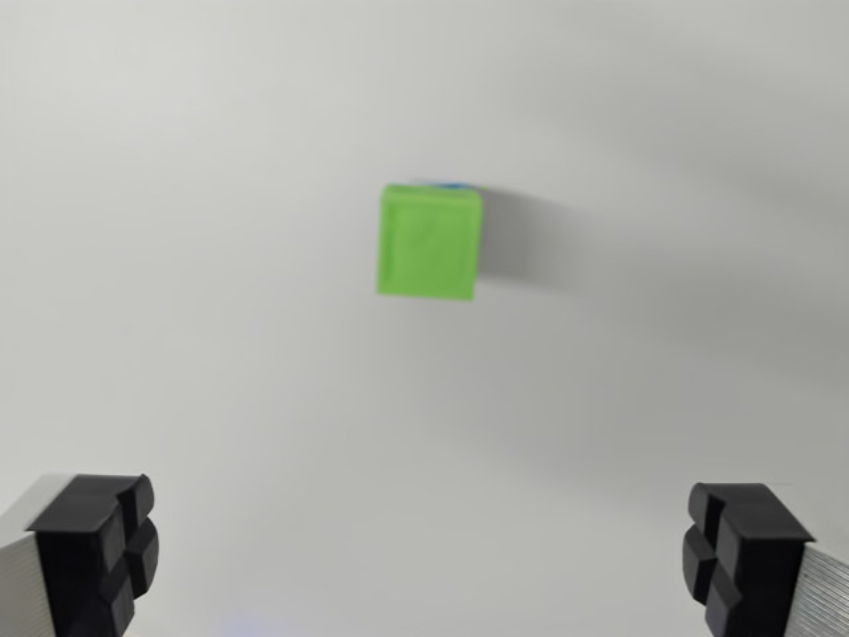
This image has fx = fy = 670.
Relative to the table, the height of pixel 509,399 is 0.0 centimetres.
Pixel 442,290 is 9.6 centimetres above the table.
